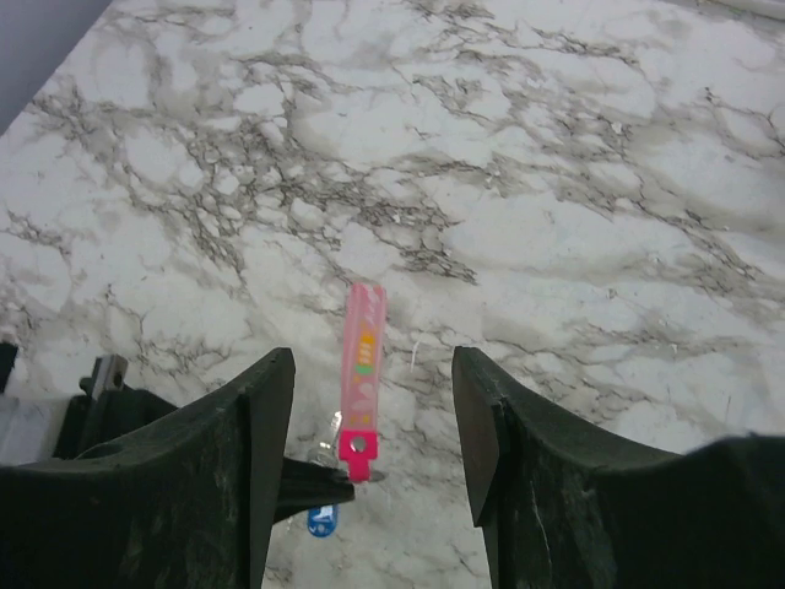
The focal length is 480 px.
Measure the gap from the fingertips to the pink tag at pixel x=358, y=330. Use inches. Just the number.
4.2

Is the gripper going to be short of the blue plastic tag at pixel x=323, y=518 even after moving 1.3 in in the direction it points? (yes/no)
No

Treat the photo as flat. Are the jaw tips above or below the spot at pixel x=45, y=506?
Above

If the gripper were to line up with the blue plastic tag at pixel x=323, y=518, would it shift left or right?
left

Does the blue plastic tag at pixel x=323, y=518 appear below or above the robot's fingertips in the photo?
Below

